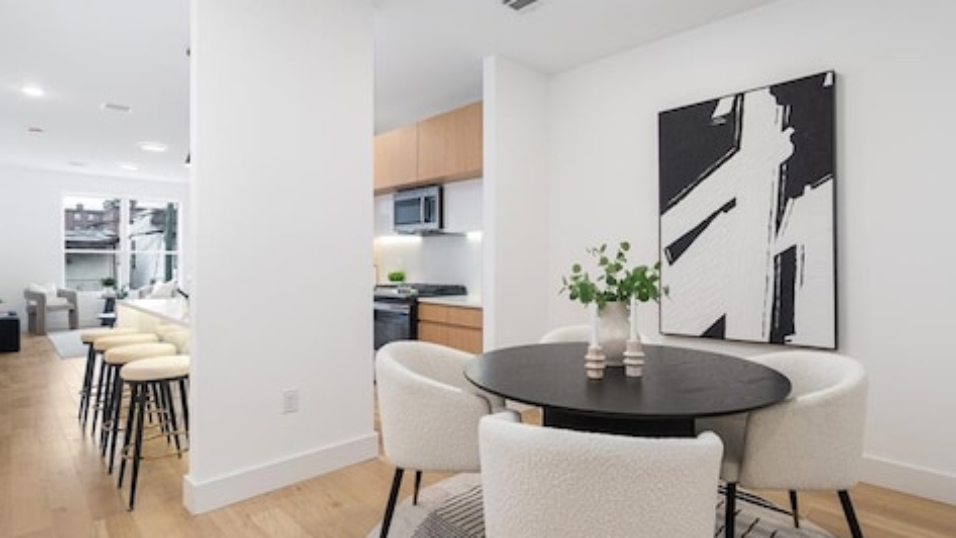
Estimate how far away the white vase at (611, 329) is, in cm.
203.5
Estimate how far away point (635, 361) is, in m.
1.914
